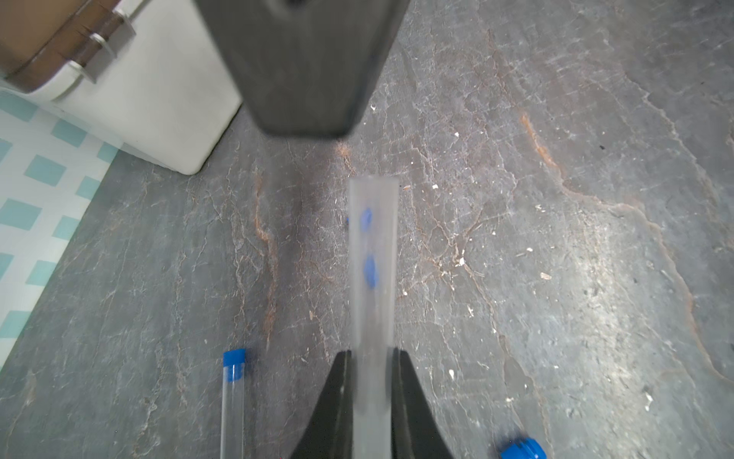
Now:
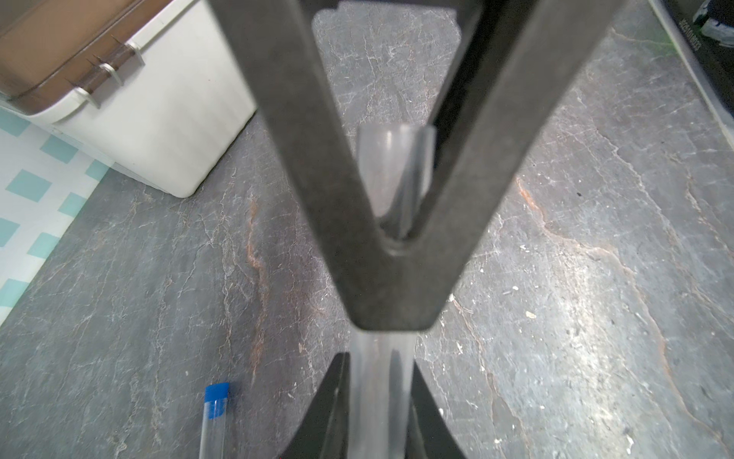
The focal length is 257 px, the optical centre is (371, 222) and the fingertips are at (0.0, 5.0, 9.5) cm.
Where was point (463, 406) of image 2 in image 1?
[474, 367]
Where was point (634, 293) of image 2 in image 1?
[660, 250]
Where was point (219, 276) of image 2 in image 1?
[230, 250]
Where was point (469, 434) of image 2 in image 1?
[480, 393]
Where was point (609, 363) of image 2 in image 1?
[630, 322]
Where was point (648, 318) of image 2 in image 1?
[675, 275]
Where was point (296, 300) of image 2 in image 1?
[305, 270]
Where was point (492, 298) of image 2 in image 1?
[505, 261]
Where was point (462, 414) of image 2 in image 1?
[473, 375]
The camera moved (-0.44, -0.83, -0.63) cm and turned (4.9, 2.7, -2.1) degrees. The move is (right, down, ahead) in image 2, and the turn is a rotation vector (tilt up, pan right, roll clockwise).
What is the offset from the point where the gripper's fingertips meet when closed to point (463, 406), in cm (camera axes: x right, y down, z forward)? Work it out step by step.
In image 1: (474, 367)
Lens distortion: small
Without the rotation = (474, 367) rotated by (-4.9, -2.7, 2.1) degrees = (459, 398)
Shift in y = 398 - 406 = -8 px, too small to triangulate
Depth by eye ≈ 16.9 cm
Right of the camera ≈ 6.1 cm
Down from the camera ≈ 11.3 cm
Offset = (right, down, depth) - fingertips = (6.1, 11.3, 16.9) - (0.0, 5.0, 9.5) = (6.1, 6.3, 7.4) cm
Between the fingers? no
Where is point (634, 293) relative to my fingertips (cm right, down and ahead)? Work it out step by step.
In image 1: (660, 250)
Lens distortion: small, but non-square pixels can throw off triangulation
Depth by eye ≈ 17.6 cm
Right of the camera ≈ 18.1 cm
Down from the camera ≈ 4.6 cm
Offset = (right, down, depth) - fingertips = (18.1, 4.6, 17.6) - (0.0, 5.0, 9.5) = (18.1, -0.4, 8.1) cm
Between the fingers? no
